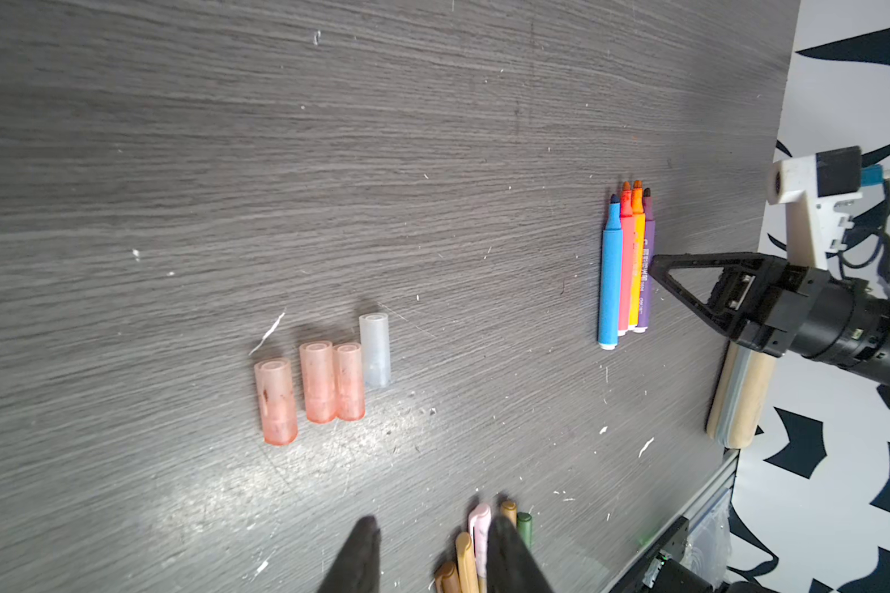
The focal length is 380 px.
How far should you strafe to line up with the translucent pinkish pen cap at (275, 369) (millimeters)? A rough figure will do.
Left by 67 mm
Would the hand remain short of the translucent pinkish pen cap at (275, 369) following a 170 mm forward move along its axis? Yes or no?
No
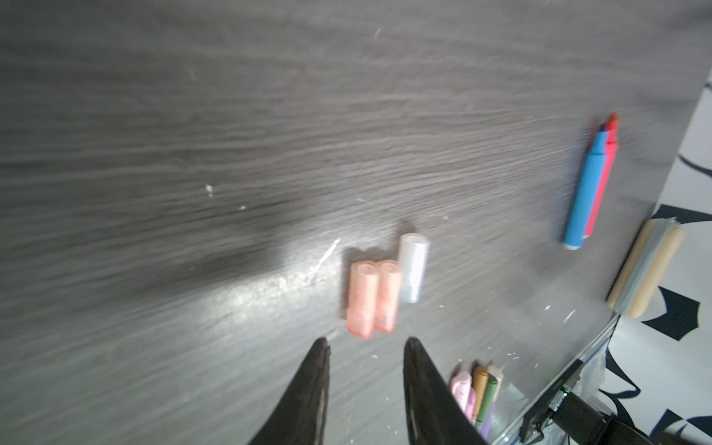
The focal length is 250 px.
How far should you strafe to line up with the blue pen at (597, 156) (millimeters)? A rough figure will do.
Right by 222 mm
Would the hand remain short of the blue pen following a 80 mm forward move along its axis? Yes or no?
Yes
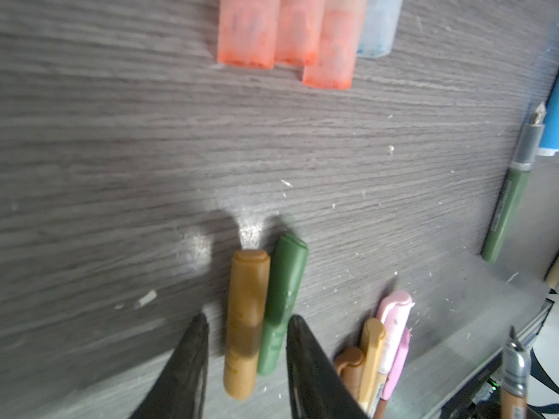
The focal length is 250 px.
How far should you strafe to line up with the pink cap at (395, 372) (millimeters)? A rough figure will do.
Right by 106 mm
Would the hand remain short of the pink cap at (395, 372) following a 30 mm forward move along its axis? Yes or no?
Yes
